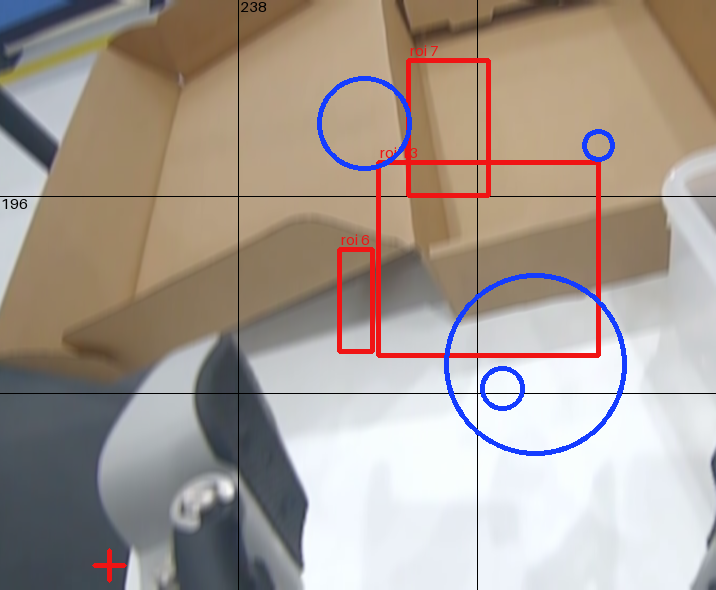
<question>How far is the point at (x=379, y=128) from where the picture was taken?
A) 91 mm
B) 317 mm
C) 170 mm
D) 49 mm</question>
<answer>B</answer>
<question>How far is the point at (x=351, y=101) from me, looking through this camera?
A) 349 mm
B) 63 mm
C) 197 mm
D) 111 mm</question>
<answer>A</answer>
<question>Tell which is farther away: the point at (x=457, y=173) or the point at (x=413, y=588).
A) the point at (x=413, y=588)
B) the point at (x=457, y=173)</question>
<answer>B</answer>
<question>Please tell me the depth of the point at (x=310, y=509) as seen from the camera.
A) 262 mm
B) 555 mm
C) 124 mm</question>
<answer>A</answer>
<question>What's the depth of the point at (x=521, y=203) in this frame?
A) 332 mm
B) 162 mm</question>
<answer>A</answer>
